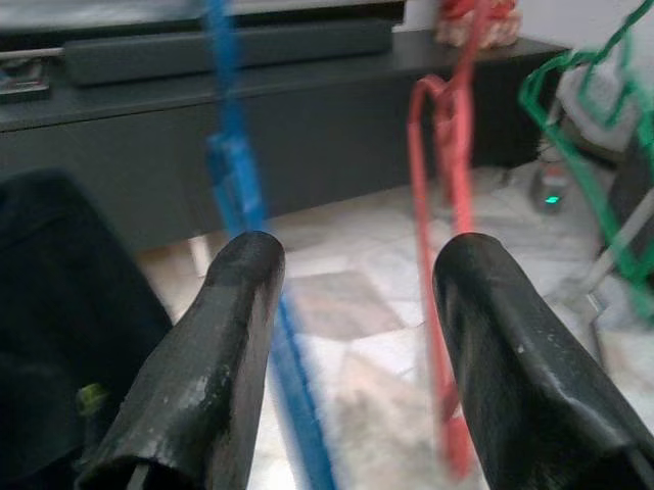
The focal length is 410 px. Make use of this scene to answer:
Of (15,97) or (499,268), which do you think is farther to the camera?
(15,97)

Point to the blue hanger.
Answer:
(241, 194)

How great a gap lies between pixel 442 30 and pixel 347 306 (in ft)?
2.558

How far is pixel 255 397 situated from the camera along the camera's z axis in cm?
7.4

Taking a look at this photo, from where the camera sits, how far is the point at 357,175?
1023mm

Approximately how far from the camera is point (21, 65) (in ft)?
2.661

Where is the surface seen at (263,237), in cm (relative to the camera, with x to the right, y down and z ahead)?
(-1.6, -0.2, 9.8)

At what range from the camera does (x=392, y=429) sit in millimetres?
805

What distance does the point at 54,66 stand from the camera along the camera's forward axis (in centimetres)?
83.0

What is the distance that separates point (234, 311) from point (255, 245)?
1.06 inches

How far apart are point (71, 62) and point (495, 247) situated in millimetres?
921

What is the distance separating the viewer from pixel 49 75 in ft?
2.729

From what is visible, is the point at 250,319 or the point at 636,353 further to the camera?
the point at 636,353

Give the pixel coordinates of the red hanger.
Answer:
[450,184]

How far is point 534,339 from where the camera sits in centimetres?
6.4

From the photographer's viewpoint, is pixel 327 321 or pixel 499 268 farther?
pixel 327 321

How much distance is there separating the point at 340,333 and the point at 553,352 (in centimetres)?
94.0

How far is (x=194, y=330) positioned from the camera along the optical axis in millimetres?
63

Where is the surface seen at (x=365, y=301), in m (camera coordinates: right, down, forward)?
(0.089, 0.143, 1.065)
